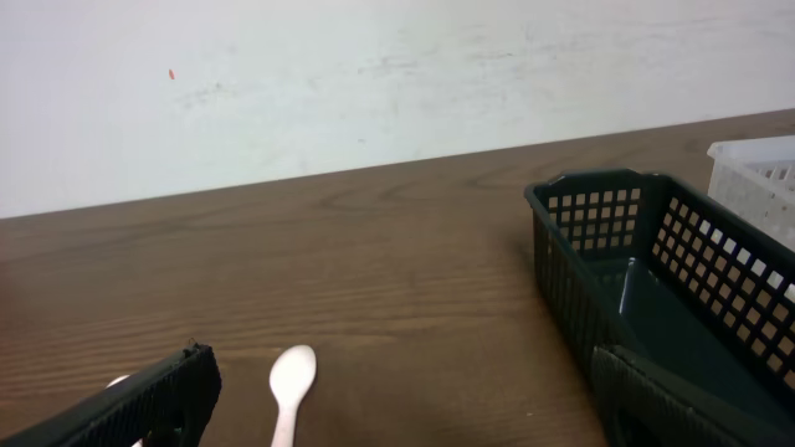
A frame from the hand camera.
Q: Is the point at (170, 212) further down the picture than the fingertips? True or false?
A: false
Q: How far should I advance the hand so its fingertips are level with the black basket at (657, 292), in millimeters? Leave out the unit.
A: 205
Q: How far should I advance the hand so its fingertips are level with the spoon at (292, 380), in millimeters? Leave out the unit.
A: 138
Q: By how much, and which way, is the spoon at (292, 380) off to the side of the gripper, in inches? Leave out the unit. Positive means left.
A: 3.0
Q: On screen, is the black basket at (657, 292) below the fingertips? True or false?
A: false
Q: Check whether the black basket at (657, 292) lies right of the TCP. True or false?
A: true
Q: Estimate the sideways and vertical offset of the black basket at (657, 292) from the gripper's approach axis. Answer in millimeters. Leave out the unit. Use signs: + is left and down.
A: [-216, 126]
